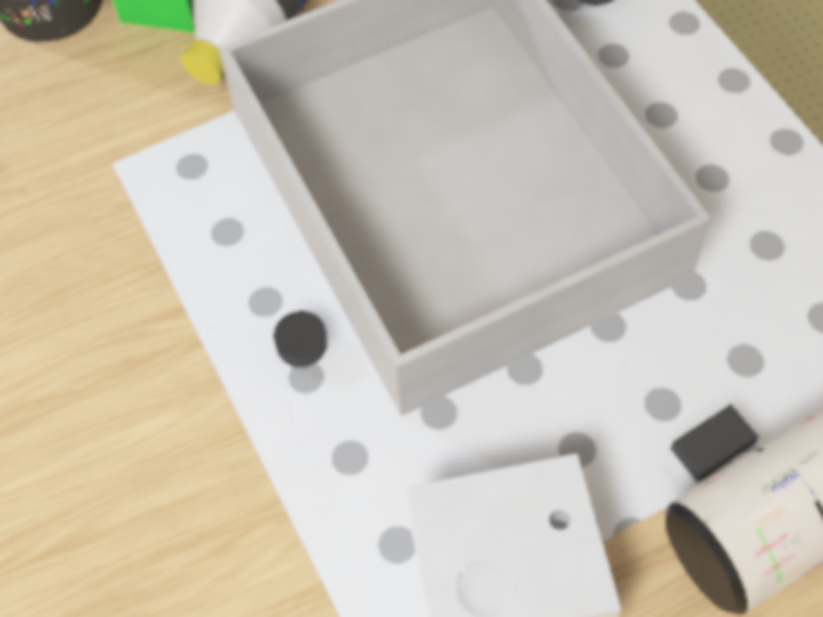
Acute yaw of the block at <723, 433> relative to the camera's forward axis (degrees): 61°
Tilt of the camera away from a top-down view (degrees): 28°
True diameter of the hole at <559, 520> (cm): 1 cm
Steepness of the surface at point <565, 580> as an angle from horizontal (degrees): 0°
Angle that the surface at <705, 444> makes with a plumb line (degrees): 90°
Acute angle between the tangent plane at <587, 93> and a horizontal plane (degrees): 90°
